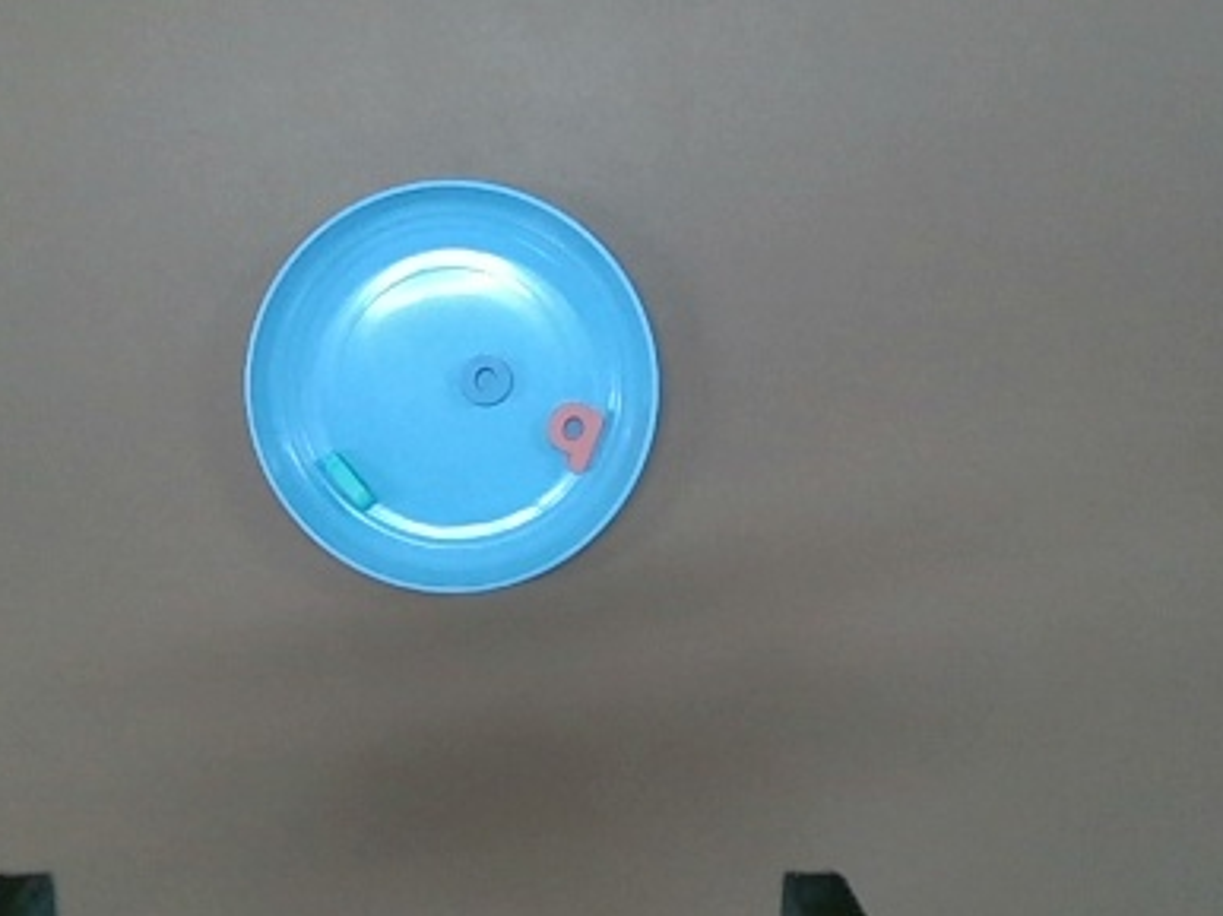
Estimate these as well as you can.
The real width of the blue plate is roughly 7.7 in.
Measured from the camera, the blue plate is 23.7 in away.
